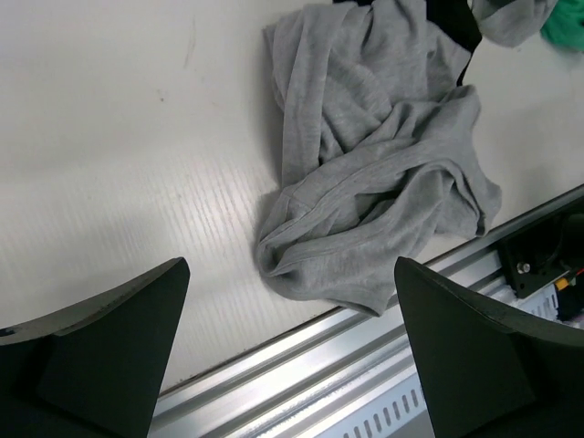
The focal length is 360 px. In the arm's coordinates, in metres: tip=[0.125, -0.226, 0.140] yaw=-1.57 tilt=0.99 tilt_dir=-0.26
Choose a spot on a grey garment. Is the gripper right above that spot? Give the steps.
Grey garment: pixel (381, 173)
Going straight down, the gripper lands at: (227, 256)
Offset right in the image ≈ 0.101 m
Offset up in the image ≈ 0.060 m
Image right, in the arm's axes = (cos(yaw), sin(yaw)) = (cos(-1.57), sin(-1.57)) = (0.001, -1.000)
Image up, in the arm's axes = (-sin(yaw), cos(yaw)) = (1.000, 0.001)
Move = offset right × image right + offset up × image up = 0.101 × (0.001, -1.000) + 0.060 × (1.000, 0.001) = (0.060, -0.101) m
Goal = tip + move = (0.125, -0.226) + (0.060, -0.101) = (0.185, -0.327) m
Distance to move = √(0.060² + (-0.101)²) = 0.117 m
Lined up (within 0.02 m)? 0.117 ≥ 0.02, so no
